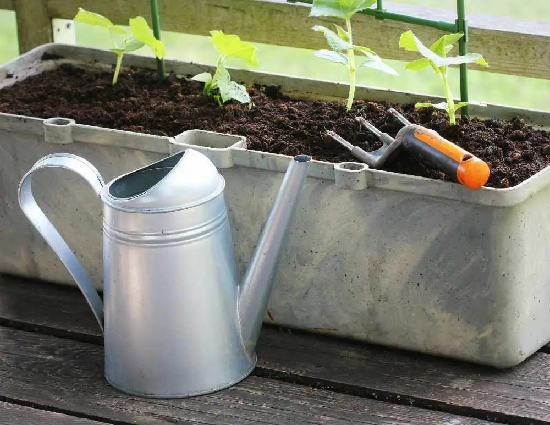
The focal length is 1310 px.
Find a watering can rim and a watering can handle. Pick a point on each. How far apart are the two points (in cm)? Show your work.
Watering can rim: at (172, 186), depth ≈ 147.9 cm
Watering can handle: at (53, 232), depth ≈ 158.0 cm
Offset across the image ≈ 16.0 cm
Depth offset = 158.0 − 147.9 = 10.1 cm
Total distance = √(offset across the image² + depth offset²) = √(16.0² + 10.1²) = 18.9 cm
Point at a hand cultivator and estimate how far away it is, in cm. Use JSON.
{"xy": [422, 147], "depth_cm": 153.3}
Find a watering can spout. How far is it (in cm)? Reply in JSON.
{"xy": [269, 252], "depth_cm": 155.4}
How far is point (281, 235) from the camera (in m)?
1.550
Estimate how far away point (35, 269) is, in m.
1.824
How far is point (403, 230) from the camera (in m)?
1.564
